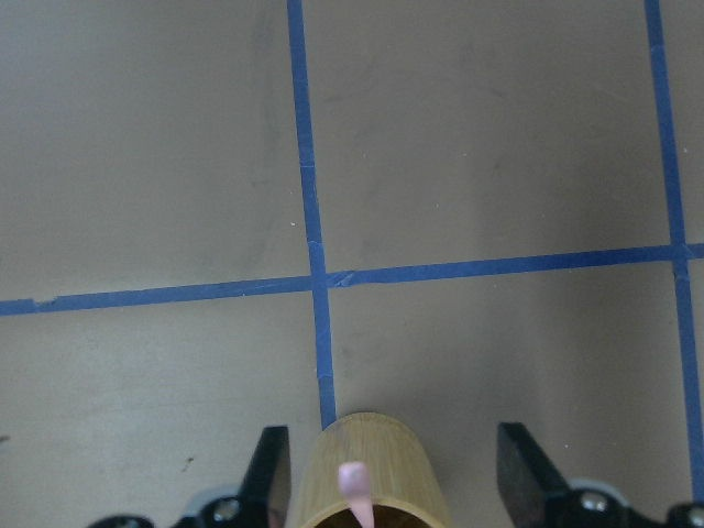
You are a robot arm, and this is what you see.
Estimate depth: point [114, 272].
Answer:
338 millimeters
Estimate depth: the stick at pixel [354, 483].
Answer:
223 millimeters
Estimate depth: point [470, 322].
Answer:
335 millimeters
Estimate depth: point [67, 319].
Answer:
338 millimeters
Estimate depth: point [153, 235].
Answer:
338 millimeters
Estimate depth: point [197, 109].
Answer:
339 millimeters
